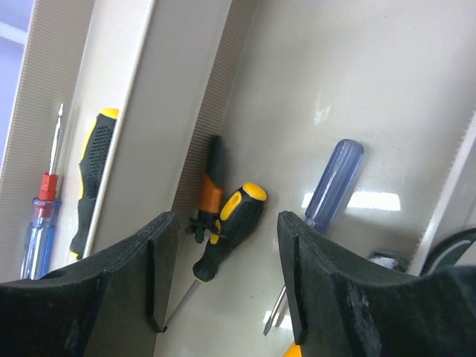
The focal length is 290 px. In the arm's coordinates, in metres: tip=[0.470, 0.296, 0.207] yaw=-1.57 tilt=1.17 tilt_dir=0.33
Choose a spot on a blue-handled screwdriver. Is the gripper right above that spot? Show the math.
Blue-handled screwdriver: pixel (333, 182)
Spot straight below the gripper: (282, 221)
Error right in the image ~ 0.040 m
Error up in the image ~ 0.019 m
Image right, in the arm's axes = (cos(yaw), sin(yaw)) = (cos(-1.57), sin(-1.57)) = (0.001, -1.000)
Image up, in the arm's axes = (-sin(yaw), cos(yaw)) = (1.000, 0.001)
Move = error right * image right + error up * image up = 0.040 * (0.001, -1.000) + 0.019 * (1.000, 0.001) = (0.019, -0.040) m
Goal = tip + move = (0.470, 0.296) + (0.019, -0.040) = (0.489, 0.256) m
Distance to move = sqrt(0.019**2 + (-0.040)**2) = 0.044 m
Lined up (within 0.02 m)? 0.044 >= 0.02, so no
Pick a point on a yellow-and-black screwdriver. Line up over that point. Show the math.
Yellow-and-black screwdriver: pixel (229, 227)
Spot straight below the gripper: (282, 221)
Error right in the image ~ -0.026 m
Error up in the image ~ -0.003 m
Image right, in the arm's axes = (cos(yaw), sin(yaw)) = (cos(-1.57), sin(-1.57)) = (0.001, -1.000)
Image up, in the arm's axes = (-sin(yaw), cos(yaw)) = (1.000, 0.001)
Move = error right * image right + error up * image up = -0.026 * (0.001, -1.000) + (-0.003) * (1.000, 0.001) = (-0.003, 0.026) m
Goal = tip + move = (0.470, 0.296) + (-0.003, 0.026) = (0.467, 0.322) m
Distance to move = sqrt((-0.003)**2 + 0.026**2) = 0.026 m
Already lined up (within 0.02 m)? 0.026 >= 0.02, so no
